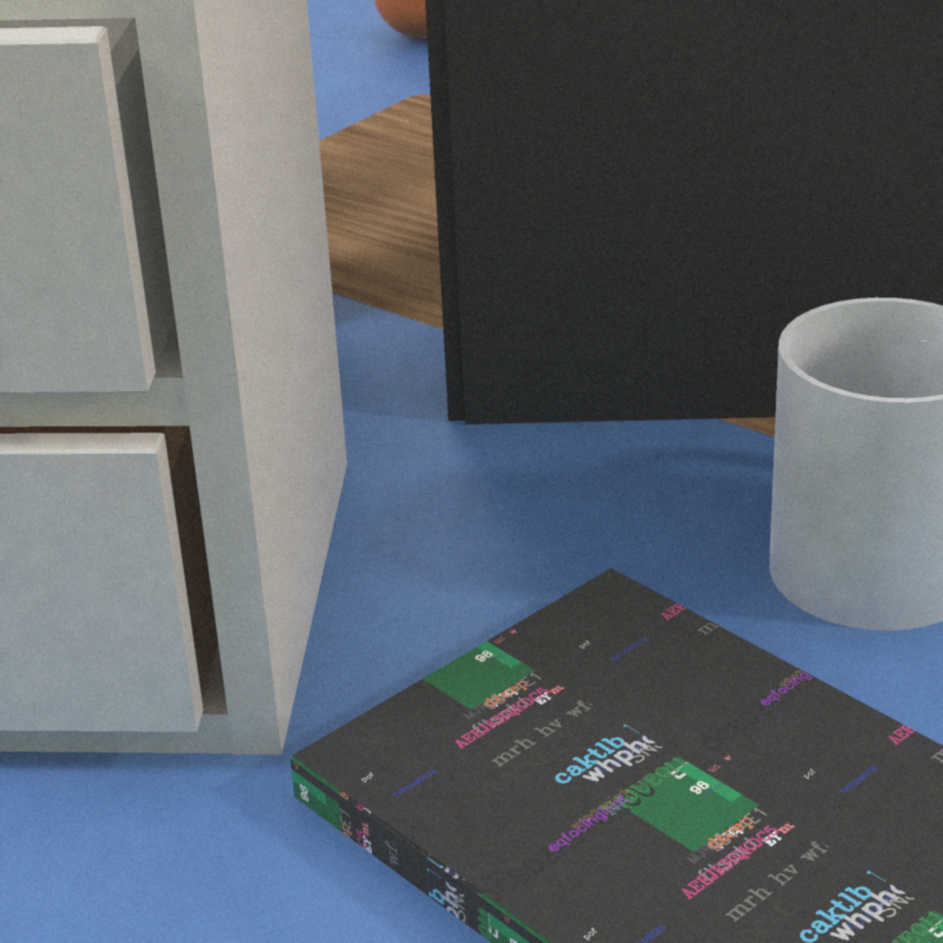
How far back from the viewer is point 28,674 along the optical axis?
2.204 ft

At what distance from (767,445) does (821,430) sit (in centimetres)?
14.9

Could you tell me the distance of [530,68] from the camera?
2.631 ft

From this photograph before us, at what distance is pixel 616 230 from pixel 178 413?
27.2 centimetres

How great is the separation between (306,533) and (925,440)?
0.23 m

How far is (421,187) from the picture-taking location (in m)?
1.12

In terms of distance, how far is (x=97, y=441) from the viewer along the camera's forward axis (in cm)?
62.8

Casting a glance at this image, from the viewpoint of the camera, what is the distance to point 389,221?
3.544ft

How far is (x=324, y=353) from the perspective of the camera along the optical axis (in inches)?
31.53

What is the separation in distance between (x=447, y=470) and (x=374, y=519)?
0.05 m

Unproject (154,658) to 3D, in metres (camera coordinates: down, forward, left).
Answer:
(0.062, 0.665, 0.106)

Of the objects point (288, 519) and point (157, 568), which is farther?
point (288, 519)

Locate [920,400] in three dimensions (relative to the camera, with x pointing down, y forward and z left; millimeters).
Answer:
(-25, 695, -156)

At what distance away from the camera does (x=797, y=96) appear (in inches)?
31.70

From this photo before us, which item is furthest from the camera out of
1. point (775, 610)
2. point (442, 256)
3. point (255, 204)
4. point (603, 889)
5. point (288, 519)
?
point (442, 256)

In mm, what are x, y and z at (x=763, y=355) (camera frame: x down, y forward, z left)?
(-51, 867, -127)

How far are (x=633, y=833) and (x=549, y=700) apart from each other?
7.3cm

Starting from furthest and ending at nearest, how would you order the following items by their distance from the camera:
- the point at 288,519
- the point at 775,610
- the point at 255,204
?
the point at 775,610 > the point at 288,519 > the point at 255,204

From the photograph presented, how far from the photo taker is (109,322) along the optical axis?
1.966 ft

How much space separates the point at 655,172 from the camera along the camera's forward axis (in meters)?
0.82

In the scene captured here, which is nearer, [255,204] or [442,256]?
[255,204]

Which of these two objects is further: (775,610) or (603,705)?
(775,610)

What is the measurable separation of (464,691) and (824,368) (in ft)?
0.64
